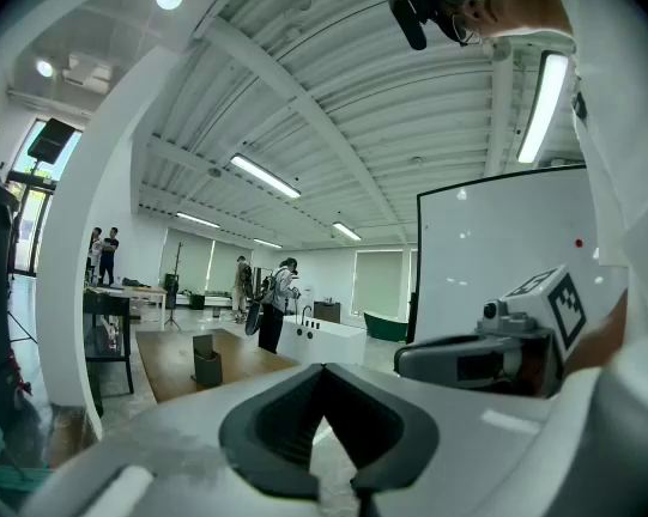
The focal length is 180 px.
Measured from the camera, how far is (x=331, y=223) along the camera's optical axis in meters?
4.47

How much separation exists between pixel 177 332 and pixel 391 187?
10.577 ft

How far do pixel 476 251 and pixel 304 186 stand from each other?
283.5 centimetres

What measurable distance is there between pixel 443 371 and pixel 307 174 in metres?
3.00

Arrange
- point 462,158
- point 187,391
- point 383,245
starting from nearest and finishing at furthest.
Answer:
point 187,391, point 462,158, point 383,245

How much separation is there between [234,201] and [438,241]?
4.11 m

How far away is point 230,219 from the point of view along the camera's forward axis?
4.57 metres

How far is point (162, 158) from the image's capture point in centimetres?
224.1

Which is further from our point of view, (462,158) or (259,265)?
(259,265)

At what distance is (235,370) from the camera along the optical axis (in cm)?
61.4

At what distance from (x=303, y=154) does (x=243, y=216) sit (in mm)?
2885

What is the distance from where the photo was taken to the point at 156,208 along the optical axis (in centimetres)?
399.1

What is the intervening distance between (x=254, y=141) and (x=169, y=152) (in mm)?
1306

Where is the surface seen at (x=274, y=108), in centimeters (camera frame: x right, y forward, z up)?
(-50.4, 160.2, 162.5)

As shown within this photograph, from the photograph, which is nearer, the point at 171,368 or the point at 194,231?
the point at 171,368

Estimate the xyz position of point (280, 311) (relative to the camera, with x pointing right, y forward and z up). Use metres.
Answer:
(-0.550, 2.205, -0.682)

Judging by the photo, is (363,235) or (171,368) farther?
(363,235)

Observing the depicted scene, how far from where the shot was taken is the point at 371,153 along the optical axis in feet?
7.10

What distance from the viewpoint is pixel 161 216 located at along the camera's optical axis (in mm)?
4144

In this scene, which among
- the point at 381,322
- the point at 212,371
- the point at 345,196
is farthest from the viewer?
the point at 381,322

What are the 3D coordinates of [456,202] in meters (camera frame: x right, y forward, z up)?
(0.700, 0.825, 0.300)

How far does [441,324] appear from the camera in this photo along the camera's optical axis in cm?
76.0

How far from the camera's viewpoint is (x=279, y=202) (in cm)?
348.5
